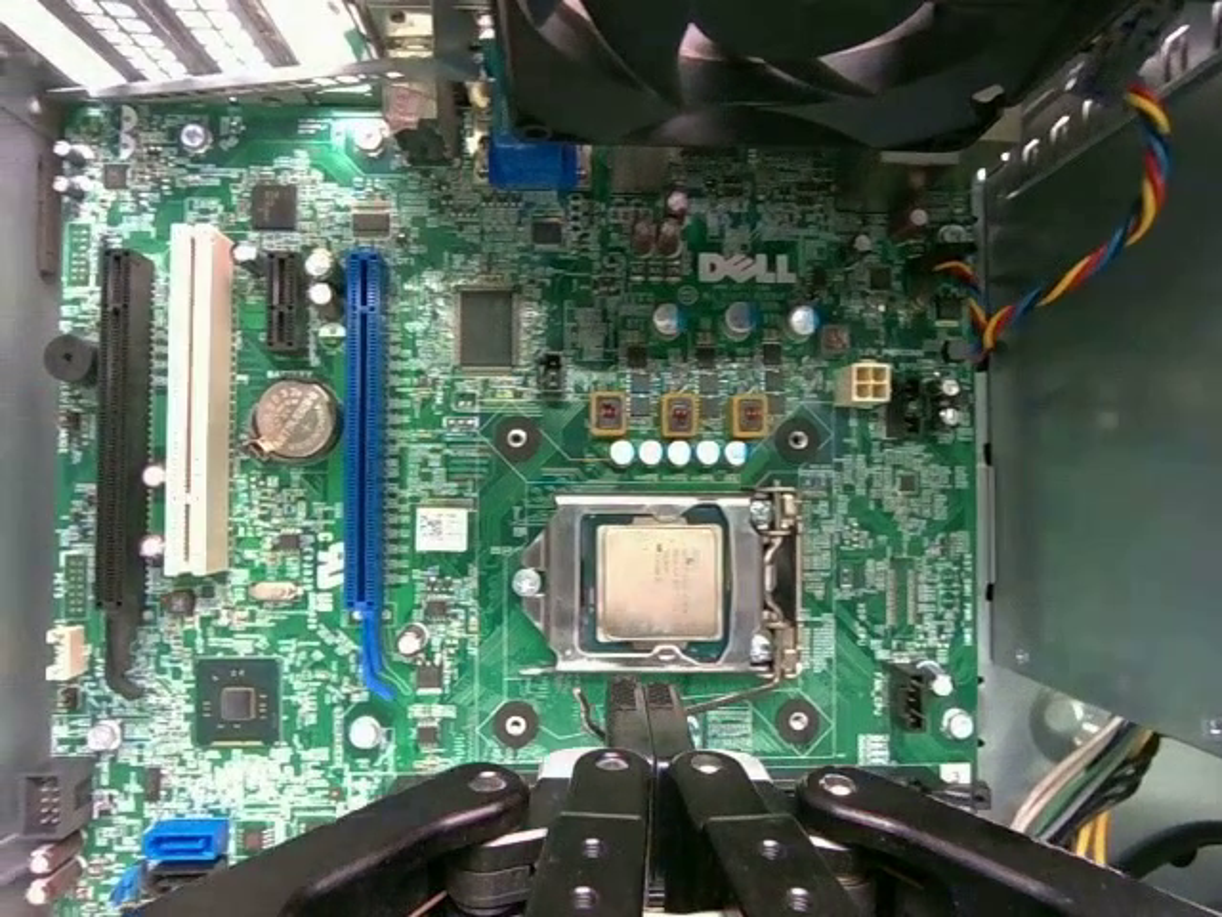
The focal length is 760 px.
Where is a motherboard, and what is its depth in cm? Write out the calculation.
Location: (464, 440)
Edge pixels: (58, 510), (975, 501)
Span in the image = √((975 - 58)² + (510 - 501)²) = 917 px
True span ≈ 24.3 cm
Depth = focal length · true span / span in the image = 760 · 24.3 / 917 = 20.1 cm
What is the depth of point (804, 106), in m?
0.149
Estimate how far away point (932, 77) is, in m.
0.138
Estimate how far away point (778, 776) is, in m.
0.200
